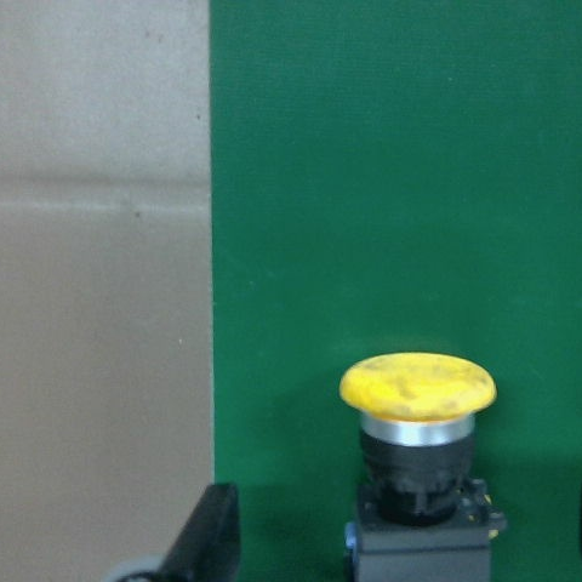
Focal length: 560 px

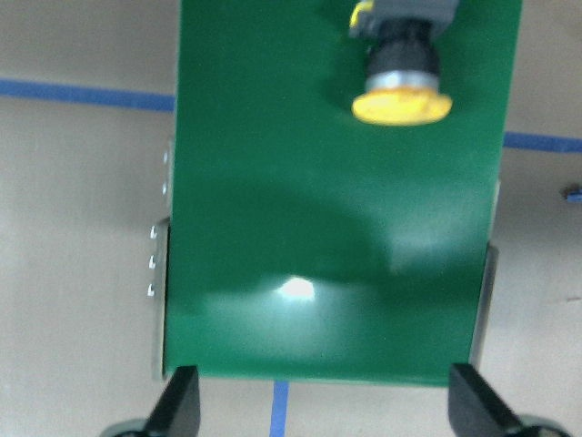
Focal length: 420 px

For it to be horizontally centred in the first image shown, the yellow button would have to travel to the left.
